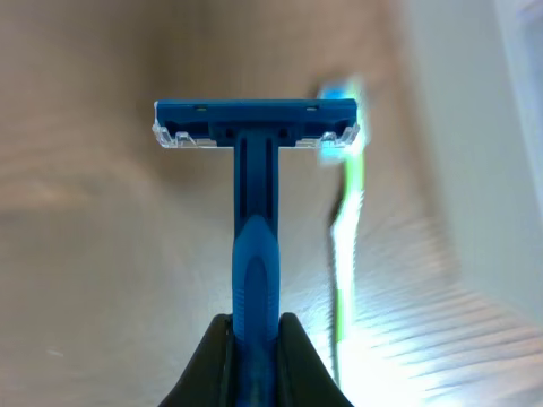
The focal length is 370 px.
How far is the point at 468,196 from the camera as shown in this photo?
0.724 feet

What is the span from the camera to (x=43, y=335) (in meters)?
0.212

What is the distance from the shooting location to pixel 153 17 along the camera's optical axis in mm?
203

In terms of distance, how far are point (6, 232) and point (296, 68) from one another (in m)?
0.196

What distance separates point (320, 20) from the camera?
0.685ft

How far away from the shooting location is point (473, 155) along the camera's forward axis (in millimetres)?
220

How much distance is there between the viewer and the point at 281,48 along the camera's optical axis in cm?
20.9

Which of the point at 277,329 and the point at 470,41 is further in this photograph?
the point at 470,41

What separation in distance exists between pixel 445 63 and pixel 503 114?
45mm

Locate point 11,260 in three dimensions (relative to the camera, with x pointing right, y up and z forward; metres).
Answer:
(-0.155, -0.034, 0.208)

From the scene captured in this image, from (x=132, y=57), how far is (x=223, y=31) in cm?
5.4

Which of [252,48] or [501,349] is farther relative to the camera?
[501,349]

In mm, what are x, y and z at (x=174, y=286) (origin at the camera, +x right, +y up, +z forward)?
(-58, -49, 215)

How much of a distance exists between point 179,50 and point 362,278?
0.557ft

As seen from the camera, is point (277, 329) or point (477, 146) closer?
point (277, 329)

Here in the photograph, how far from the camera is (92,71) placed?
0.203 metres

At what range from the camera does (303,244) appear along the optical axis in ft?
0.712

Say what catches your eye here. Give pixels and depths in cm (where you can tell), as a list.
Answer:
- blue razor (255, 204)
- toothbrush (346, 227): 21.0 cm
